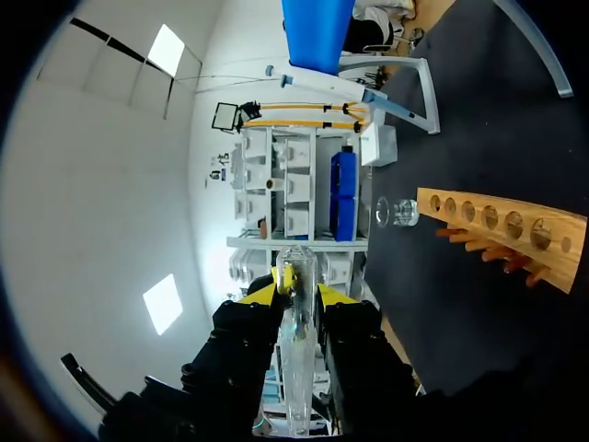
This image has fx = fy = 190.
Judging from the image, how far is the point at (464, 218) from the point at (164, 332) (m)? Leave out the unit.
2.78
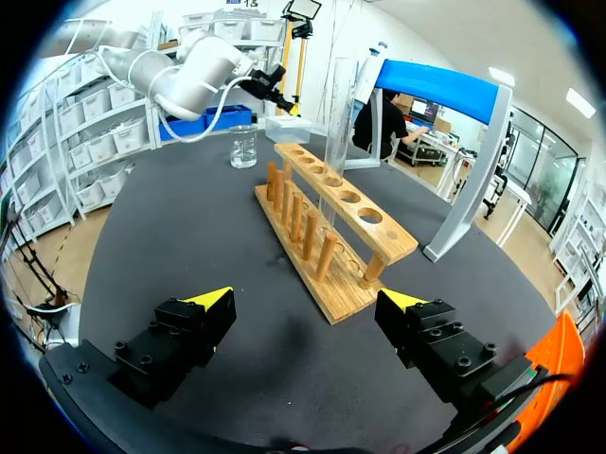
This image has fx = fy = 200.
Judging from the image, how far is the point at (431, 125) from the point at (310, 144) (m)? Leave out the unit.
1.83
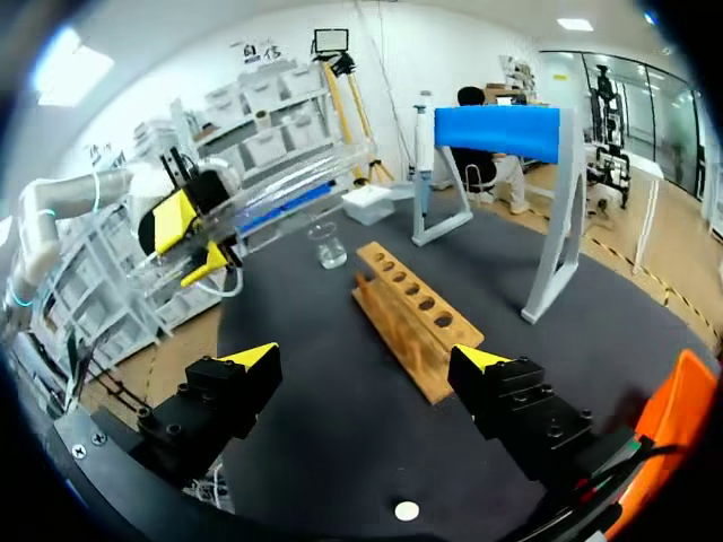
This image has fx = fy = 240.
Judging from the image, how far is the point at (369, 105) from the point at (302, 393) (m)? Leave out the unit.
2.63
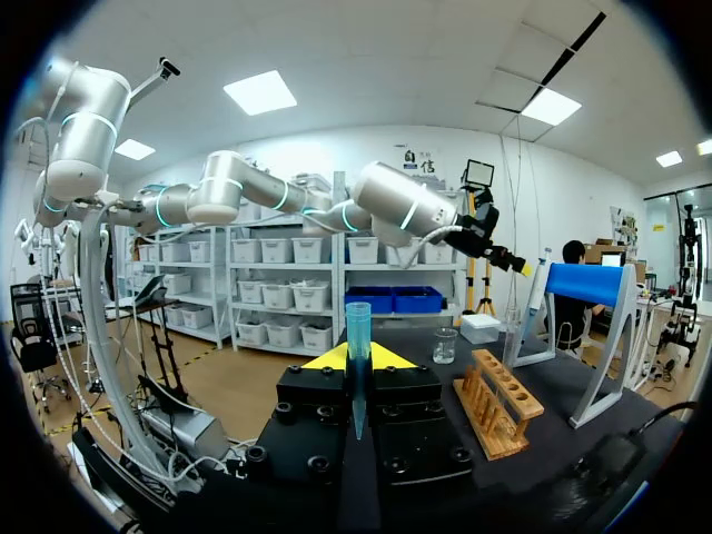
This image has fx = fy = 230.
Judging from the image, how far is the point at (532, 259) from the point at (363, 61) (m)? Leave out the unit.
2.84
